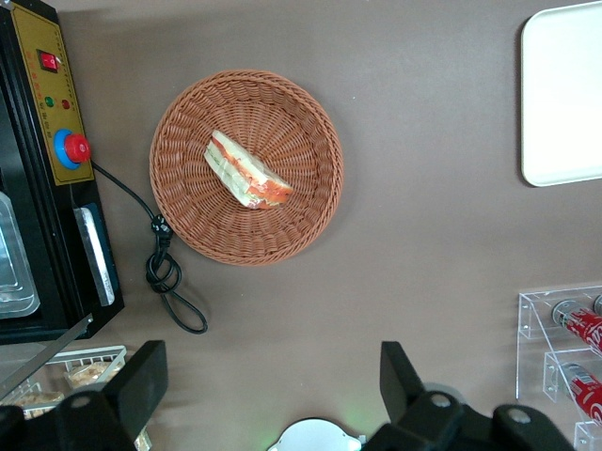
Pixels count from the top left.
Input: Depth of the point at column 325, row 267 from the viewer?
Output: 64.1 centimeters.
Input: Please tell me the depth of the tray @ column 564, row 94 as seen from the camera.
Output: 57.3 centimeters.
Input: How much is the distance from the tray @ column 564, row 94 to the point at column 199, row 353?
Output: 76.1 centimeters.
Input: Q: distance between the point at column 300, row 306 and the point at column 482, row 141?
Output: 41.5 centimeters.
